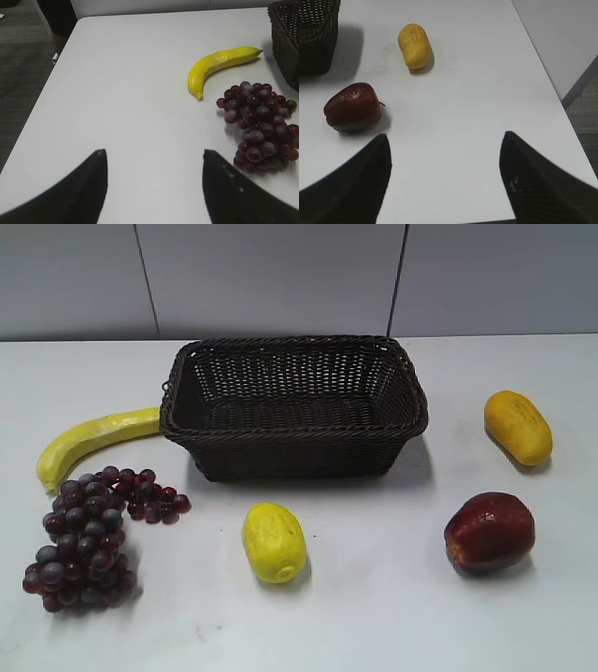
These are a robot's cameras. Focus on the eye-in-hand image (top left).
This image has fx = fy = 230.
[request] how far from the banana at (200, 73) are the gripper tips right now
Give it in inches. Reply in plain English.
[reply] Looks like 14.4 inches.
